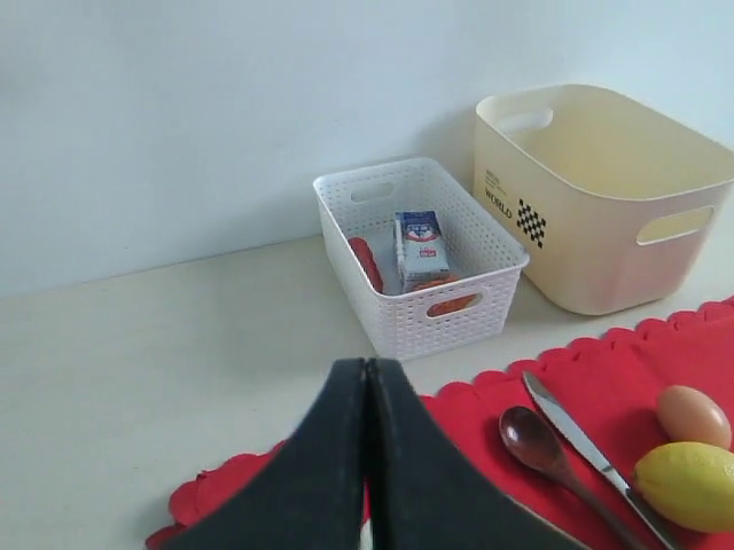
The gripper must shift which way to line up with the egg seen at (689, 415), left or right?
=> Confirmed: right.
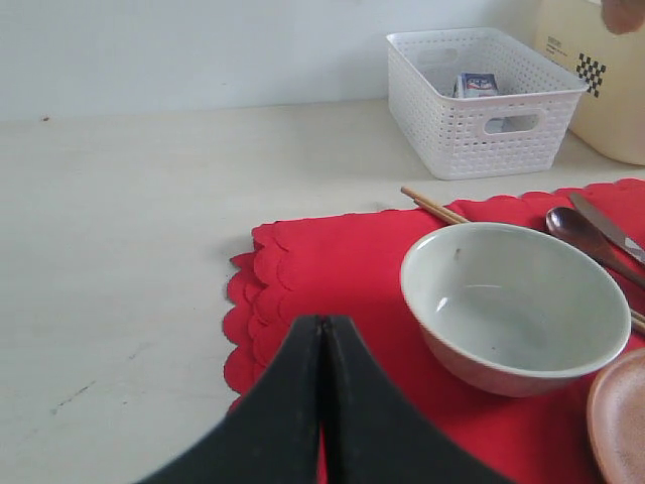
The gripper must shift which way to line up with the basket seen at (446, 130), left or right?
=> Confirmed: right.
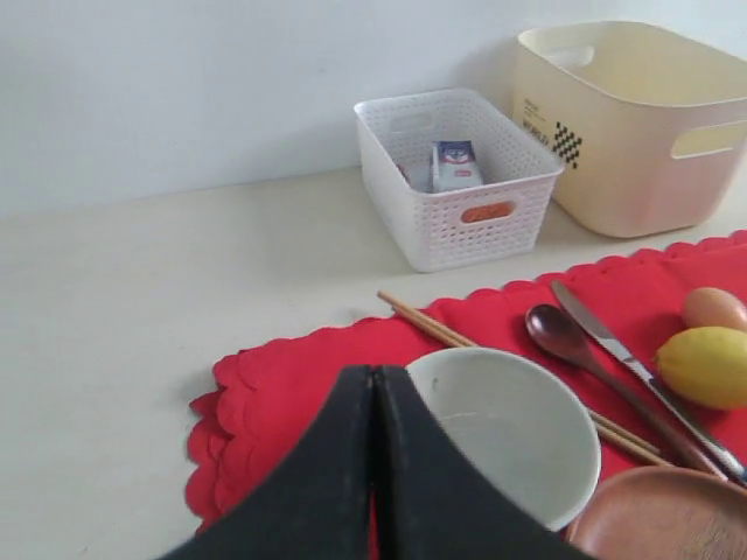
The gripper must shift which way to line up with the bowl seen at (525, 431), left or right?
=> Confirmed: right.
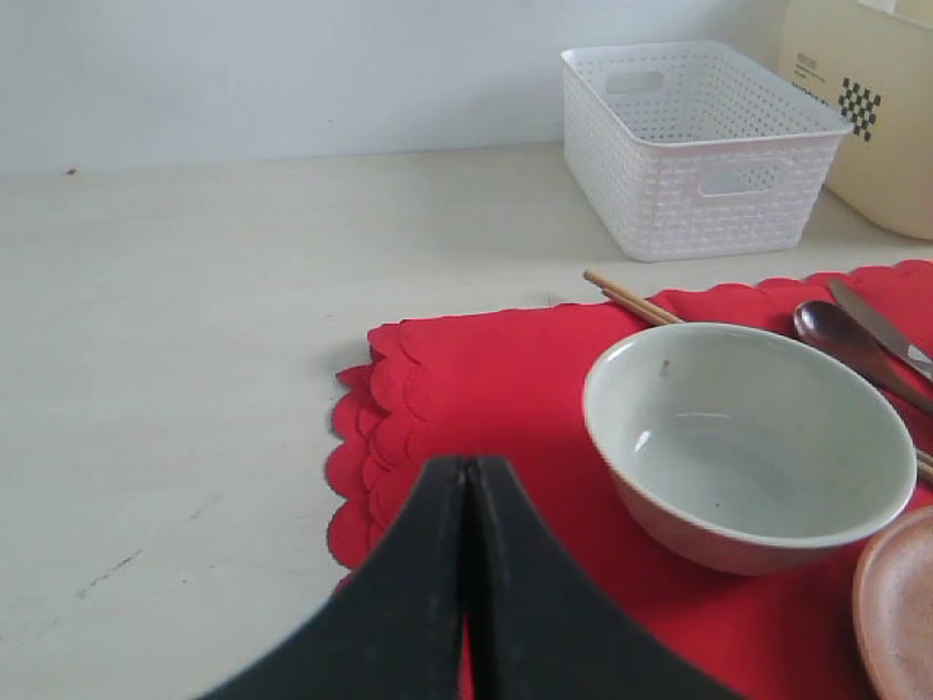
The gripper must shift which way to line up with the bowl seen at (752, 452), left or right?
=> Confirmed: right.
